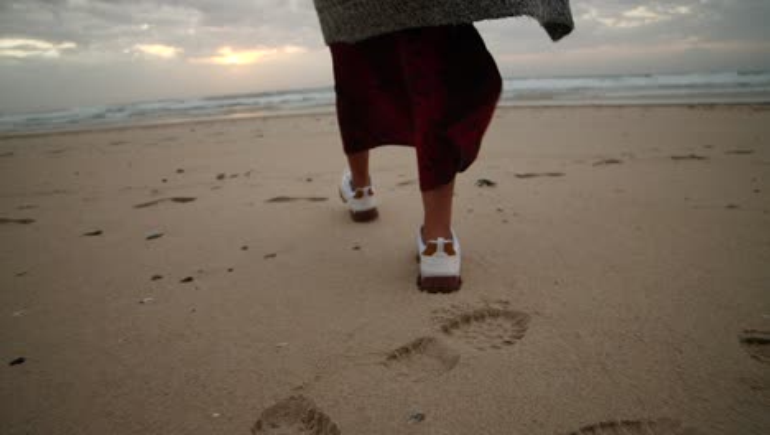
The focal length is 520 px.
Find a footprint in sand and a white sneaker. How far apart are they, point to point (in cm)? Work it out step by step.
Footprint in sand: pixel (484, 325), depth ≈ 103.5 cm
White sneaker: pixel (440, 264), depth ≈ 113.7 cm
Offset in the image plane ≈ 13.7 cm
Depth offset = 113.7 - 103.5 = 10.2 cm
Distance = √(offset in the image plane² + depth offset²) = √(13.7² + 10.2²) = 17.1 cm
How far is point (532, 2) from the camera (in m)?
0.937
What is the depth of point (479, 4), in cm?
92.7
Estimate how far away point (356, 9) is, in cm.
102.8
